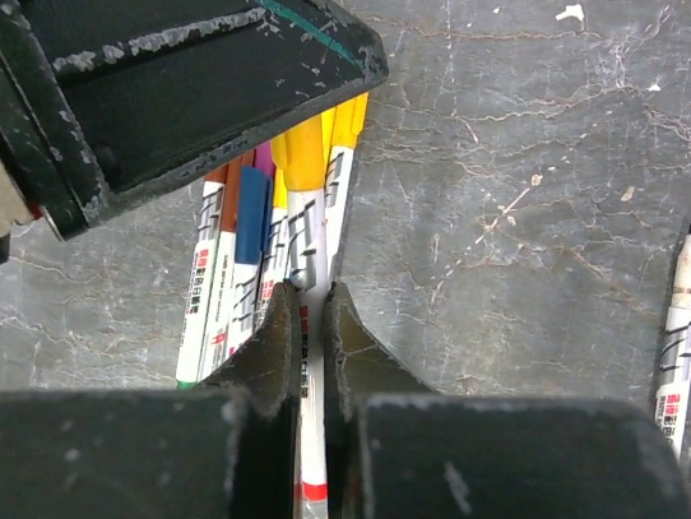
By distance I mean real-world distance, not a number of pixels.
Q: How far is it from the spot at pixel [117, 375] over to the spot at pixel [631, 49]? No need to be exact. Reply in plain English.
A: The Euclidean distance from the spot at pixel [117, 375] to the spot at pixel [631, 49] measures 27 centimeters.
Q: distance camera the spot at pixel [339, 197]
No need to be exact. Reply in plain English.
A: From where the picture was taken, the spot at pixel [339, 197] is about 22 centimeters away.
Q: camera to the spot at pixel [631, 49] distance pls
No need to be exact. Reply in plain English.
A: The estimated depth of the spot at pixel [631, 49] from the camera is 21 centimeters.
Q: At what distance from the camera does the spot at pixel [117, 375] appear? No need to be exact. Reply in plain English.
A: Looking through the camera, the spot at pixel [117, 375] is about 24 centimeters away.
Q: The spot at pixel [300, 314] and the spot at pixel [102, 211]: distance? No need to be exact. Reply in plain English.
A: Taking depth into account, the spot at pixel [300, 314] and the spot at pixel [102, 211] are 6 centimeters apart.
Q: how far the spot at pixel [467, 166] from the spot at pixel [339, 197]
No need to be exact. Reply in plain English.
A: The segment joining the spot at pixel [467, 166] and the spot at pixel [339, 197] has a length of 6 centimeters.
